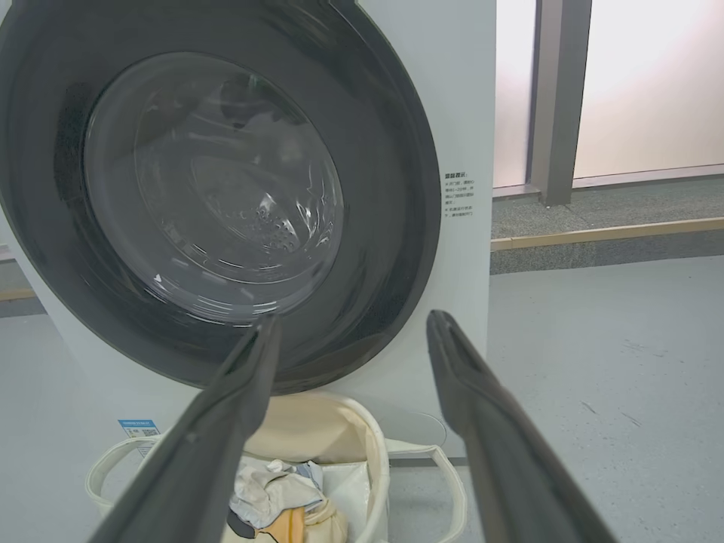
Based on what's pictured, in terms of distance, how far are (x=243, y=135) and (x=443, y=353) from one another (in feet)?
1.286

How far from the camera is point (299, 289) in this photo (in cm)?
49.1

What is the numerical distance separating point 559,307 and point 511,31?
92.2 centimetres

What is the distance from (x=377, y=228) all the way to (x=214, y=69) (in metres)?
0.226

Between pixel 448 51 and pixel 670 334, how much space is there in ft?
2.838

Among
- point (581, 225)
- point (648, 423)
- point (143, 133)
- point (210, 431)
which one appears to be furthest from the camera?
point (581, 225)

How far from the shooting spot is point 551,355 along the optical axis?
2.742ft

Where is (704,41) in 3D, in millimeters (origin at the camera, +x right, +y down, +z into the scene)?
(1104, -742, 1156)

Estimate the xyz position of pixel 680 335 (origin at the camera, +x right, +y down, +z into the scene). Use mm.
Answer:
(713, 143, 831)

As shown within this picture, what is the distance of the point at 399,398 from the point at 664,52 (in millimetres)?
1441

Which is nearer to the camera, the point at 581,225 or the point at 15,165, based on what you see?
the point at 15,165

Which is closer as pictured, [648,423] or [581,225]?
[648,423]

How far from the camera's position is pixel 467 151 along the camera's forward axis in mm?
381

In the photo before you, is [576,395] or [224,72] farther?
[576,395]

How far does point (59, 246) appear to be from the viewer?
0.431 m

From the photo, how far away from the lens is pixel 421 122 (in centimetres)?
32.6

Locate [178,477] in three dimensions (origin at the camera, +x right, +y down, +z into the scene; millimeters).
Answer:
(-31, 35, 62)

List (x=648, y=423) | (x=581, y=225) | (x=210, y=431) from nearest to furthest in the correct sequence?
(x=210, y=431) → (x=648, y=423) → (x=581, y=225)

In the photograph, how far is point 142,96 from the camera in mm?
384

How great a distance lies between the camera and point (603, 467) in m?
0.591

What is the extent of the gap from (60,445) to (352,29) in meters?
1.003

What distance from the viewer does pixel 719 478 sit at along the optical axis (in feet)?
1.790

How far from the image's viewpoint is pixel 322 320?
44.5 cm
